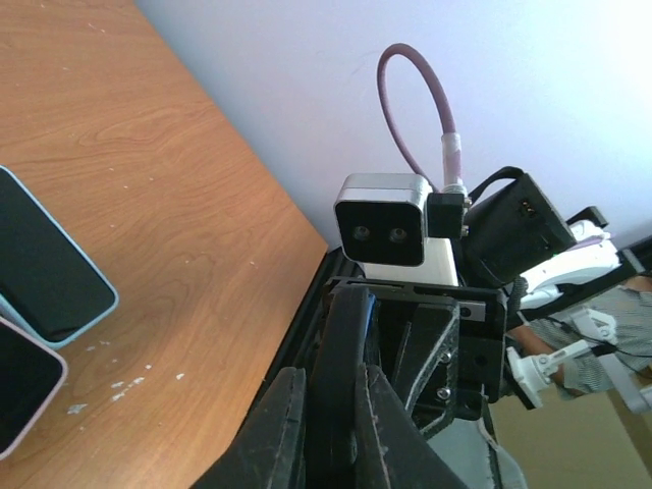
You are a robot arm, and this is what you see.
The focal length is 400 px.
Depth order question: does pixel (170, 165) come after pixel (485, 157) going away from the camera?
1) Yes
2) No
2
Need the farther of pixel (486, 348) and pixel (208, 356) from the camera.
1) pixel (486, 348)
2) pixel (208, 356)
2
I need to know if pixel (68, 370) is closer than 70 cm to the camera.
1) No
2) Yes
2
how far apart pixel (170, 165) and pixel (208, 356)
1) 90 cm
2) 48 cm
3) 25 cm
3
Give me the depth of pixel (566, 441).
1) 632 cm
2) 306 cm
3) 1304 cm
2
